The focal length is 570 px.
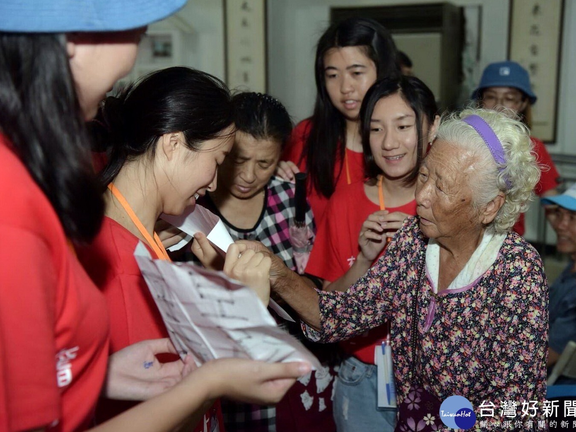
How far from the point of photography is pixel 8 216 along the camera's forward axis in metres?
0.67

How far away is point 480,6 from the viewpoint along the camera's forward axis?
5045 millimetres

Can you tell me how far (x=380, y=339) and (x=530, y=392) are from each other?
2.16ft

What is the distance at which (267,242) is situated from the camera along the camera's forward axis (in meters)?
2.20

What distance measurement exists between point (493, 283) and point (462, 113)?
1.55 feet

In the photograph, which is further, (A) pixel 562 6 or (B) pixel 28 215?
(A) pixel 562 6

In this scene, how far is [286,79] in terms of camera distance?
5824 mm

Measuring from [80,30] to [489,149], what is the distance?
1.07m

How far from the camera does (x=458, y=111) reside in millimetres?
1623

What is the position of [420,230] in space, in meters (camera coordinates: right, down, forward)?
(0.39, 0.04, 1.66)

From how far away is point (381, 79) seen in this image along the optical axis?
217cm

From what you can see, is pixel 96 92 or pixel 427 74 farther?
pixel 427 74

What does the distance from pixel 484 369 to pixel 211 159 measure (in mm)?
871

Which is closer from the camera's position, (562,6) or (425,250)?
(425,250)

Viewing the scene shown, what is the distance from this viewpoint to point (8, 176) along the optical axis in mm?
697

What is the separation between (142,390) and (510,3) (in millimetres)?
4918

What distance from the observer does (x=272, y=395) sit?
36.0 inches

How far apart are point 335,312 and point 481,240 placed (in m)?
0.46

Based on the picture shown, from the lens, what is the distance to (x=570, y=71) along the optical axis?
493cm

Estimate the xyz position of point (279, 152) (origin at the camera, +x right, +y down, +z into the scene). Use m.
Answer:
(-0.03, -0.26, 2.30)

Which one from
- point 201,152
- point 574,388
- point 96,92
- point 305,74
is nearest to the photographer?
point 96,92

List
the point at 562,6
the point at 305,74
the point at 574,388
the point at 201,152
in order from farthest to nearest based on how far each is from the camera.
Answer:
the point at 305,74, the point at 562,6, the point at 574,388, the point at 201,152

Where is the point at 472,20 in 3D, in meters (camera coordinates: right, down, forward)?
(1.66, -1.75, 5.08)
